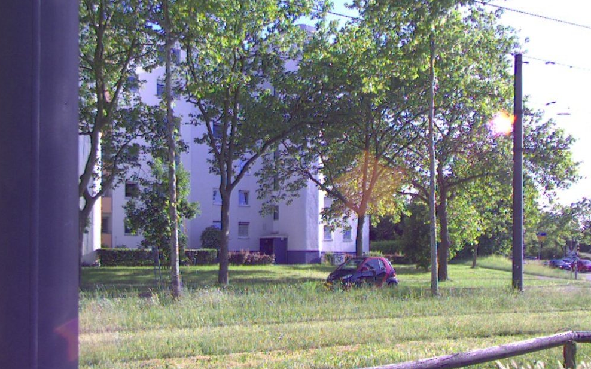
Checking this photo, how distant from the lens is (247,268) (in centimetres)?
3656

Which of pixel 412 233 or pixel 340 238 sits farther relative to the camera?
pixel 340 238

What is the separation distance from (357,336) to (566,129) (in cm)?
2800

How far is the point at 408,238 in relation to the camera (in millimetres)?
49199

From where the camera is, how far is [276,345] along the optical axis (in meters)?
8.15

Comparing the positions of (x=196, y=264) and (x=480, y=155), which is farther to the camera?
(x=196, y=264)

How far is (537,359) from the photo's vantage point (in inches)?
303

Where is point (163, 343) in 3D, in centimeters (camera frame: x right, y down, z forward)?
(-186, 216, 804)

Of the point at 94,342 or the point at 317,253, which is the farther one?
the point at 317,253

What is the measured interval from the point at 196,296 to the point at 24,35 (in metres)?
13.8

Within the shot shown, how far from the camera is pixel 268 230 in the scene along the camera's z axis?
54.4m

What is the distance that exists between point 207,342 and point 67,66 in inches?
269

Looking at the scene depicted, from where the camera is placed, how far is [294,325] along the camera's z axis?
9725 millimetres

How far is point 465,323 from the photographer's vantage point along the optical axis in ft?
35.7

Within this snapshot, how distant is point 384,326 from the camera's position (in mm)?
9998

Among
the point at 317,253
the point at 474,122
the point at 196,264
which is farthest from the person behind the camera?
the point at 317,253

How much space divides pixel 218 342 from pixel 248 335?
0.86m

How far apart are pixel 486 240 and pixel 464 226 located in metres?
28.6

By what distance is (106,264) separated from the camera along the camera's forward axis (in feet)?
115

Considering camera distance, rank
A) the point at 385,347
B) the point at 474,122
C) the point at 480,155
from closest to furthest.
the point at 385,347
the point at 474,122
the point at 480,155

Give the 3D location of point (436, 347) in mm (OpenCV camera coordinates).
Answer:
(1864, 2089, 7776)

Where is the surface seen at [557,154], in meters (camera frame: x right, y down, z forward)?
(13.97, -1.44, 32.78)

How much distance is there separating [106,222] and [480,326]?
39597 mm
